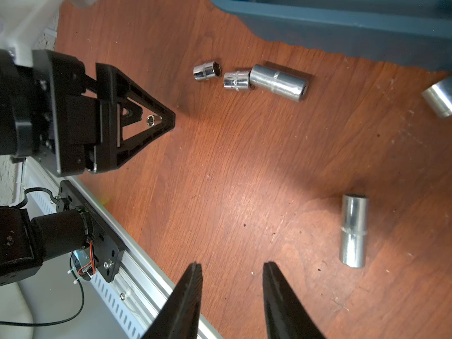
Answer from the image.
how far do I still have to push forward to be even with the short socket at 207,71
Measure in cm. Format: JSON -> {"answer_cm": 14.5}
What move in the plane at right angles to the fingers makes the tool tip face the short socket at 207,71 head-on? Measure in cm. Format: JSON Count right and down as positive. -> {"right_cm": -3.0, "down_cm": -8.3}
